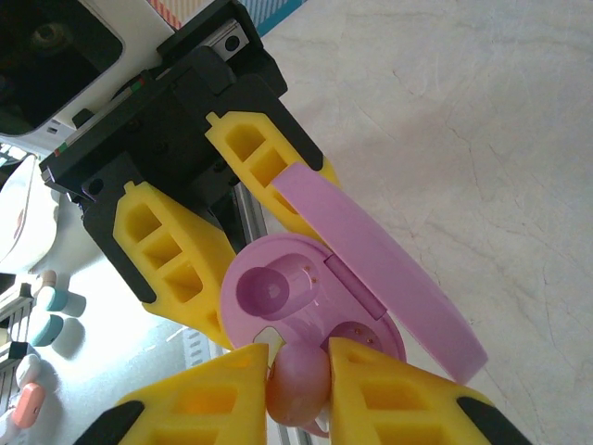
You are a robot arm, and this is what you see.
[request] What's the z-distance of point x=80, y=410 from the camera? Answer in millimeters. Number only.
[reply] 512
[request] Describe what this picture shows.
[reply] Yellow gripper fingers hold an open pinkish-purple case and a small rounded pink piece, above a pale marbled surface.
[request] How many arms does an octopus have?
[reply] Eight arms
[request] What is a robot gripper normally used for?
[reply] It is used to grasp, hold and move objects.
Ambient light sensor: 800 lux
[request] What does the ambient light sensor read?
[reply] 800 lux
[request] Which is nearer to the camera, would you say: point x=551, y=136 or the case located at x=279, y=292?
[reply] case located at x=279, y=292
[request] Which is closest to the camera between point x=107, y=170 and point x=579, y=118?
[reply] point x=107, y=170
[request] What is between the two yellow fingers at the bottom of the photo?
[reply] A small, smooth, rounded pink object is between them.
